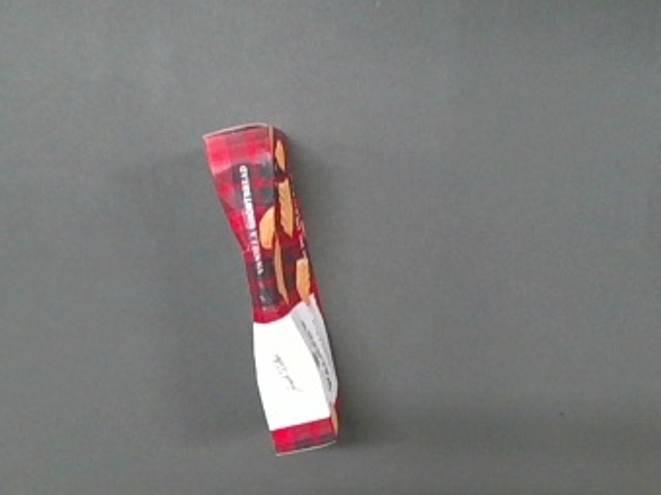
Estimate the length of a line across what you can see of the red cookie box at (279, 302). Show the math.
True size: about 20.6 cm
Edge pixels: (241, 127), (312, 447)
Size in the image = sqrt((312 - 241)^2 + (447 - 127)^2) = 328 px
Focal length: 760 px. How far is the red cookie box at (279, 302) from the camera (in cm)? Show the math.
Depth = focal length * true size / size in the image = 760 * 20.6 / 328 = 47.7 cm
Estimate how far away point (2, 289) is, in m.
0.588
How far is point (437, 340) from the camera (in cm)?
58.8
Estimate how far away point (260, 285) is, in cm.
46.3
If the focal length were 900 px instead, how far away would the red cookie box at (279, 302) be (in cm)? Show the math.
Depth = focal length * true size / size in the image = 900 * 20.6 / 328 = 56.5 cm
